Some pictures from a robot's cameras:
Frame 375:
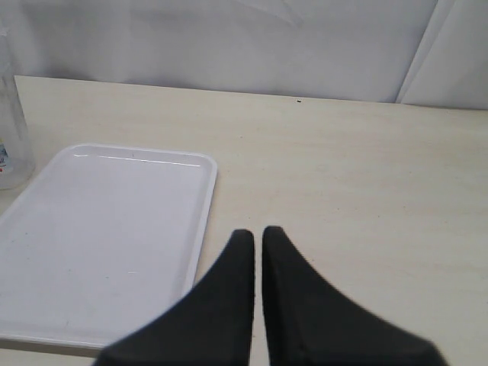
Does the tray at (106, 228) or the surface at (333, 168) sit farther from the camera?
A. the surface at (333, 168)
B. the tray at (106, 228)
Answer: A
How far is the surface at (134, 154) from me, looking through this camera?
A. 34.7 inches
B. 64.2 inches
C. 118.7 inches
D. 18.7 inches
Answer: D
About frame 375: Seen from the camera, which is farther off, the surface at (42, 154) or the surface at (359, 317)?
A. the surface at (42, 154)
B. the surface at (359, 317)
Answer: A
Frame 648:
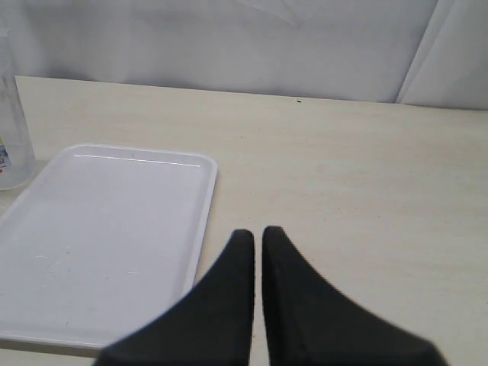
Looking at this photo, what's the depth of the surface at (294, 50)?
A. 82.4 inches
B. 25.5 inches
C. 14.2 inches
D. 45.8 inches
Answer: B
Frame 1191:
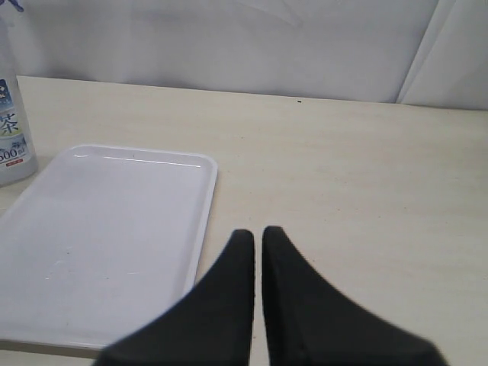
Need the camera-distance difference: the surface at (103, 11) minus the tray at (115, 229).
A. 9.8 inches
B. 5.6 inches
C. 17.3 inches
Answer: A
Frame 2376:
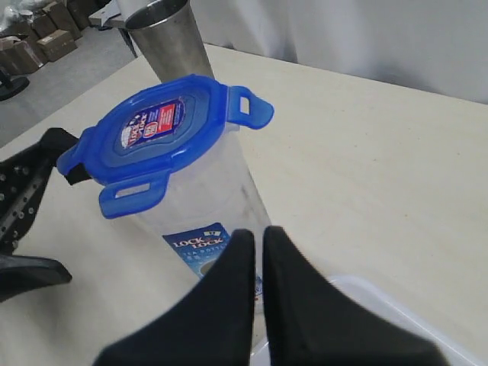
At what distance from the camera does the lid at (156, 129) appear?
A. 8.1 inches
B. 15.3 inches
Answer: A
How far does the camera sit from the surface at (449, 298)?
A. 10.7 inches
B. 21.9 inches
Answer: A
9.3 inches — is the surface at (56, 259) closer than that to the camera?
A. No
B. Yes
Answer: A
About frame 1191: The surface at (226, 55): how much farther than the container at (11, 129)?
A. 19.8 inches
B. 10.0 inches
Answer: B
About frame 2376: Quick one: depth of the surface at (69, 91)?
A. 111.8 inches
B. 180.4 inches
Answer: A
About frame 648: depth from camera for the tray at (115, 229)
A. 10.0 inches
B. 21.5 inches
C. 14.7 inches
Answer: C
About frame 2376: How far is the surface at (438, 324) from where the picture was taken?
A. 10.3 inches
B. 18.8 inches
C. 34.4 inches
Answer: A
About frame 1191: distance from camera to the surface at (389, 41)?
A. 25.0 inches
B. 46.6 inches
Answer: A
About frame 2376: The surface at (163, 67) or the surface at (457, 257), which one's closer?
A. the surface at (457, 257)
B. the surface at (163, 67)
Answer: A
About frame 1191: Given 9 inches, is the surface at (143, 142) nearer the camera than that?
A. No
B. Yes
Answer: A
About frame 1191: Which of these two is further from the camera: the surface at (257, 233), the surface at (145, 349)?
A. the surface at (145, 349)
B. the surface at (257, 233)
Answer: B
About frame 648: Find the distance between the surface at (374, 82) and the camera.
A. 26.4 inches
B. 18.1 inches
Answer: A
